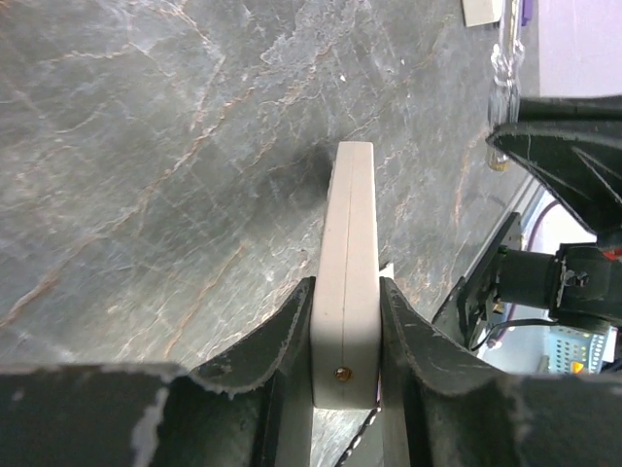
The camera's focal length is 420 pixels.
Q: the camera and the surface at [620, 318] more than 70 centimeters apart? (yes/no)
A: no
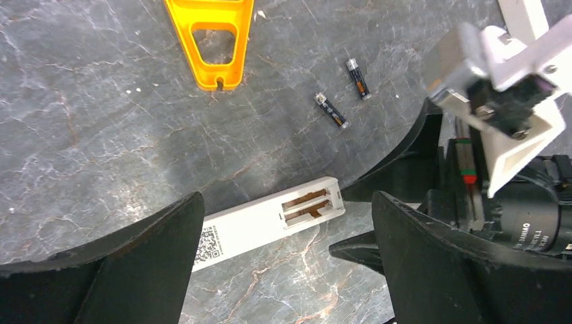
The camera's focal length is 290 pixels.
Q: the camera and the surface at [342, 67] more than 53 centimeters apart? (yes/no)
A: no
